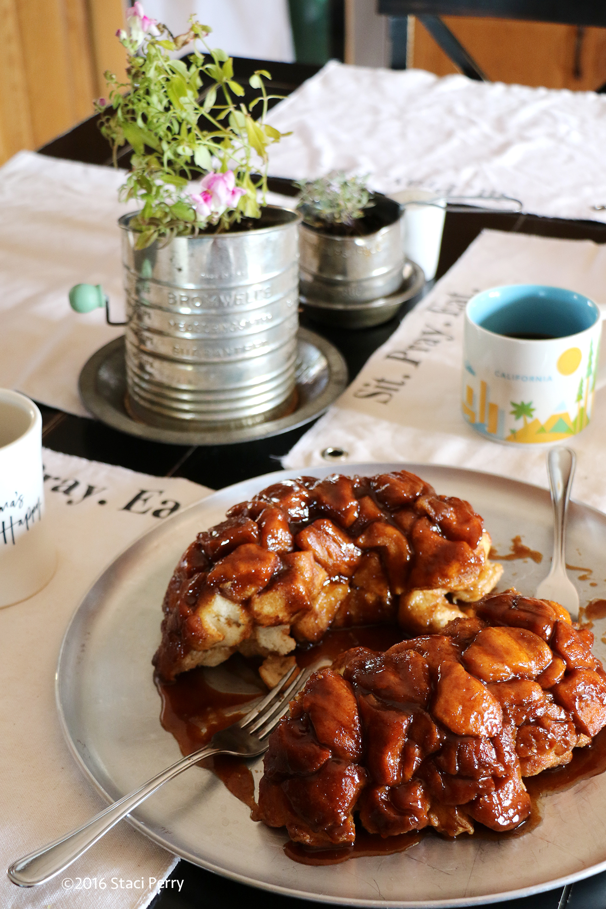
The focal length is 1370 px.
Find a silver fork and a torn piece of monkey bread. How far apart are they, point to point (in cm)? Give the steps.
Silver fork: pixel (220, 743), depth: about 69.7 cm
Torn piece of monkey bread: pixel (322, 568), depth: about 76.0 cm
Difference in the image plane: about 9.9 cm
Depth difference = 76.0 - 69.7 = 6.3 cm
Distance = sqrt(difference in the image plane^2 + depth difference^2) = sqrt(9.9^2 + 6.3^2) = 11.7 cm
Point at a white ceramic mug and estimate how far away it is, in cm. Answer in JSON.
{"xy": [421, 227], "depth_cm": 120.7}
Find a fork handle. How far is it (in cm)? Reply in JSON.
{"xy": [93, 829], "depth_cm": 63.5}
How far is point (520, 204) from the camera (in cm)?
135.9
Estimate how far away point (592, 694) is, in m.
0.683
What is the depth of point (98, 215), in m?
1.386
